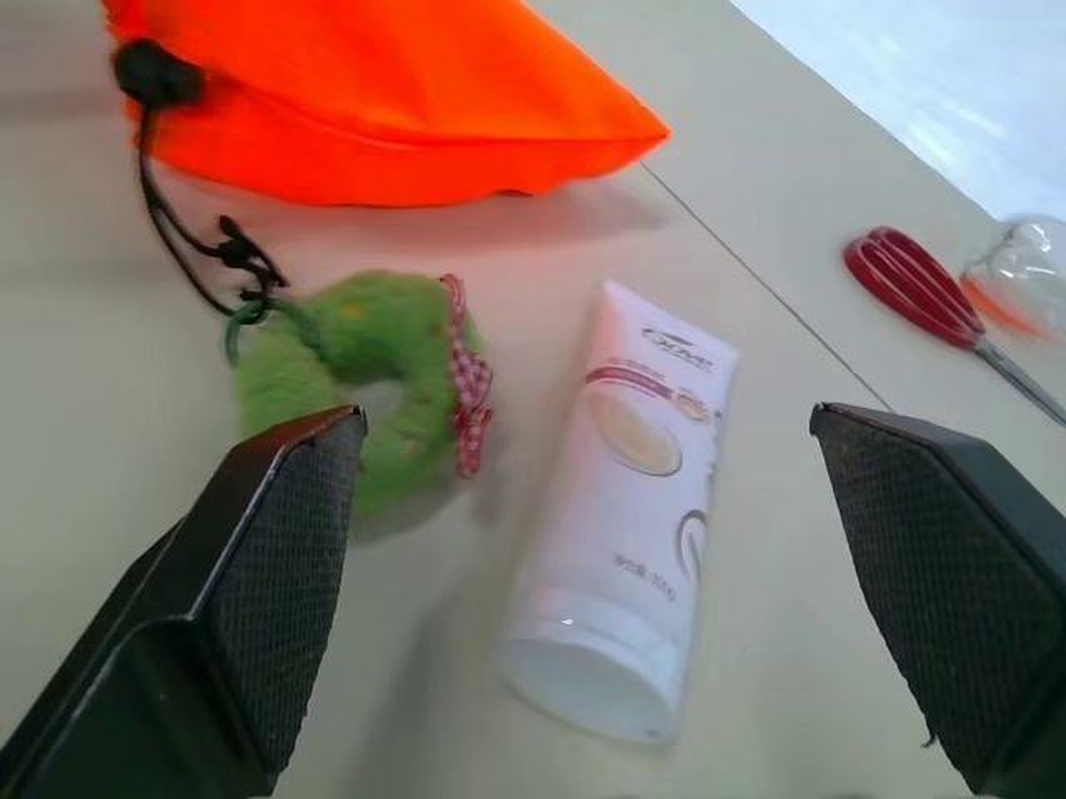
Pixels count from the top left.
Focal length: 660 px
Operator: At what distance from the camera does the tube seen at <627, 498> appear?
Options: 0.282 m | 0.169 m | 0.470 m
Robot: 0.169 m
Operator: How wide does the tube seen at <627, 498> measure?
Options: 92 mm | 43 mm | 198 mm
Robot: 43 mm
